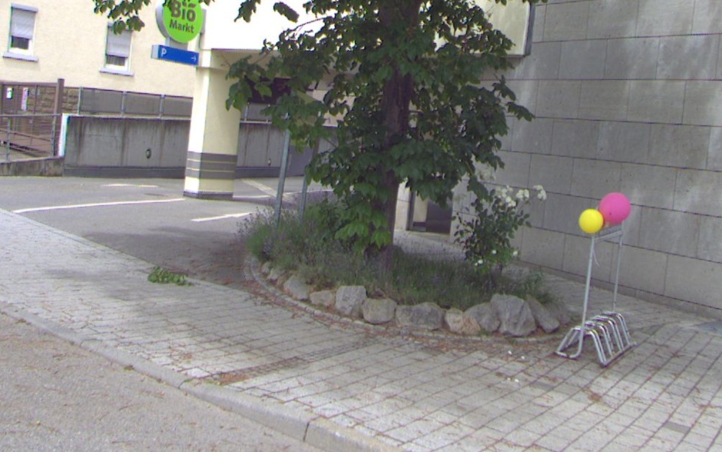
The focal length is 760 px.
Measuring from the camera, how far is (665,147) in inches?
364

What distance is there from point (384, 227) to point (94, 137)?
37.4 feet

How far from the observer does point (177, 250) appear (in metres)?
9.40

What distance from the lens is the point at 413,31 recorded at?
6.25m

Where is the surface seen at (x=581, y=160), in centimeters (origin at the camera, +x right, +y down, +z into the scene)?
(296, -87, 1021)

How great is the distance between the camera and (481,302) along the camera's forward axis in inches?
293

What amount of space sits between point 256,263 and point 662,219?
4947 millimetres

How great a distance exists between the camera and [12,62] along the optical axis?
24770mm

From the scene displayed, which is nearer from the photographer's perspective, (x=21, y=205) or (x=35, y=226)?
(x=35, y=226)

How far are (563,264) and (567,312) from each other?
9.46 ft

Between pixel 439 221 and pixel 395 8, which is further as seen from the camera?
pixel 439 221

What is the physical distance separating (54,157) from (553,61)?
1051cm

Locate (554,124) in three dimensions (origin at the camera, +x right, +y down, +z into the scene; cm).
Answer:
(271, -138, 1055)

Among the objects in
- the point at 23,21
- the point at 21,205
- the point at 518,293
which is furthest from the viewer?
the point at 23,21

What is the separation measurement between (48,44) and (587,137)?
69.3 ft

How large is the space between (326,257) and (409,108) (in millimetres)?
1717

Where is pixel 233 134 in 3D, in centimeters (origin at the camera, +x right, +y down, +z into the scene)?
(-270, -186, 1580)

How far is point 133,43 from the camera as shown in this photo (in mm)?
27211

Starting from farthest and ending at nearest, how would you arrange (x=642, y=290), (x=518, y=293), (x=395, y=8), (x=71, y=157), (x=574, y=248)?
(x=71, y=157) → (x=574, y=248) → (x=642, y=290) → (x=518, y=293) → (x=395, y=8)

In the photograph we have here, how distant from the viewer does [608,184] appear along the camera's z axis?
389 inches

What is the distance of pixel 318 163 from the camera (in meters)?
7.57

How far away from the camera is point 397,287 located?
748 cm

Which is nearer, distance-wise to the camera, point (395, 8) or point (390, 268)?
point (395, 8)
